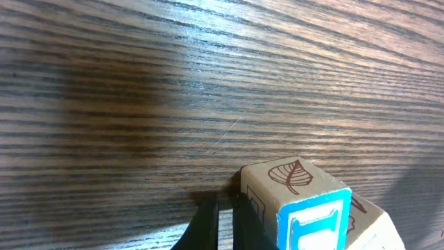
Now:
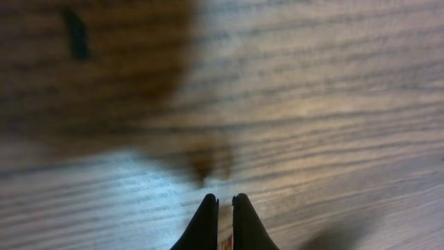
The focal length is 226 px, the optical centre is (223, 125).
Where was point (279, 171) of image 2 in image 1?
[416, 33]
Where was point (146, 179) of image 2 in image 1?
out of view
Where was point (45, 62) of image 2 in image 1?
out of view
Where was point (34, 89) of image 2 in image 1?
out of view
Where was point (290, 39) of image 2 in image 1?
out of view
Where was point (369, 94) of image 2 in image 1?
out of view
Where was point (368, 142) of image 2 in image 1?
out of view
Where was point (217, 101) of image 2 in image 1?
out of view
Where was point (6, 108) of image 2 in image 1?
out of view
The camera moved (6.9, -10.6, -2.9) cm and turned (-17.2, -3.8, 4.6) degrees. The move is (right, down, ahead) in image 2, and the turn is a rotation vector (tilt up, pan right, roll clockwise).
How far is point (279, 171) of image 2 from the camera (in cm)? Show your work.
Same point in image 1: (416, 33)
Lens distortion: small
With the camera's turn undone = (416, 33) rotated by (17.2, 3.8, -4.6) degrees = (478, -94)
Parallax in y = -94 - 171 = -265 px
Pixels from centre = -94 - 125 = -219 px
Depth = (focal length * move down - pixels from centre * move ahead) / parallax = (226 * (-10.6) - (-219) * (-2.9)) / (-265) = (-2395.6 - 635.1) / (-265) = -3030.7 / (-265) = 11.4 cm
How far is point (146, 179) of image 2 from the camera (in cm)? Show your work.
Same point in image 1: out of view, so can't triangulate
Estimated depth: about 9.2 cm
